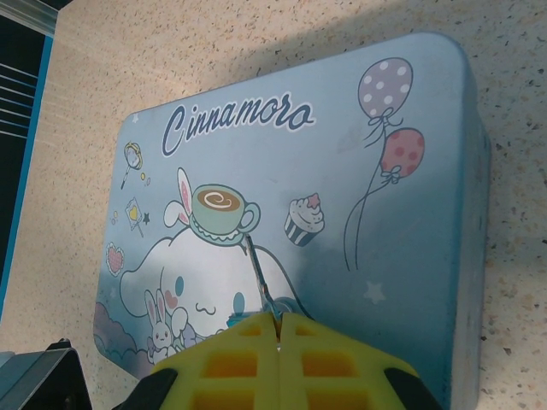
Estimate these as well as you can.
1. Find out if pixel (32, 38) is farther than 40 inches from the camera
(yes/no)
no
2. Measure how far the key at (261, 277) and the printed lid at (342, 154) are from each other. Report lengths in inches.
1.9
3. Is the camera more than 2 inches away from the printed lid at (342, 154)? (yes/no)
yes
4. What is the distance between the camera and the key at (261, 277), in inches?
4.4
